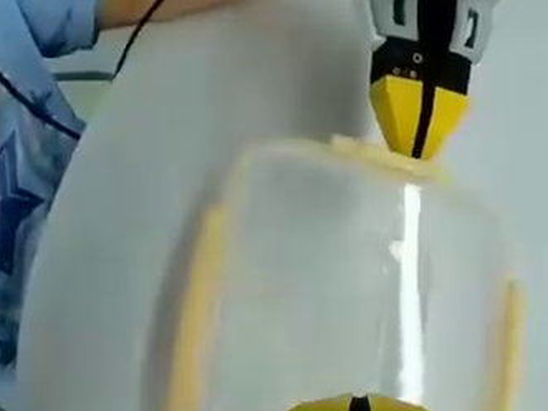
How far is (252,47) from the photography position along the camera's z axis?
0.909ft

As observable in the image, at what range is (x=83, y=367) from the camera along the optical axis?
18.1 centimetres

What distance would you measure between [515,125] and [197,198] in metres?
0.295

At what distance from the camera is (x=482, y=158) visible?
25.5 centimetres

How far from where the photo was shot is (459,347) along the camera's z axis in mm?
197

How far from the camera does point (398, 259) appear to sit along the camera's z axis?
218mm

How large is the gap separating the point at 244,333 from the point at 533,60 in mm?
449

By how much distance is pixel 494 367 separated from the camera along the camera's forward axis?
19.2 centimetres

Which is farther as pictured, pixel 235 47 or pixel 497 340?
pixel 235 47

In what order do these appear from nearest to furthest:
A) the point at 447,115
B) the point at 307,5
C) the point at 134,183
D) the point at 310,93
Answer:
the point at 447,115 → the point at 134,183 → the point at 310,93 → the point at 307,5

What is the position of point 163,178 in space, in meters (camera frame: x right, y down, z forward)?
(-0.076, -0.019, 0.229)

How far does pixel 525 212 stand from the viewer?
24.0 centimetres

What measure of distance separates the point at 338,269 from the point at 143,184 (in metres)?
0.142

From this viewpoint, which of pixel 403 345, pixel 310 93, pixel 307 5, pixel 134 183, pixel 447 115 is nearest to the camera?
pixel 447 115

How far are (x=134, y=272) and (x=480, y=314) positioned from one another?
0.236 meters

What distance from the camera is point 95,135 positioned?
239mm

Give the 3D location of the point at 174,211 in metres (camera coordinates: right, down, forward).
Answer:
(-0.065, 0.003, 0.221)

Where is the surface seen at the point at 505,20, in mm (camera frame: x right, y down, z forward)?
(291, -267, 350)

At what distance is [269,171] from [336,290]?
90 mm

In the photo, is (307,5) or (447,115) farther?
(307,5)

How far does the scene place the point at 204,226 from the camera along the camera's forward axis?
0.219m

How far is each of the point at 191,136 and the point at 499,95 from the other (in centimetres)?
29.1

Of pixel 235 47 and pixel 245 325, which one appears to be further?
pixel 235 47
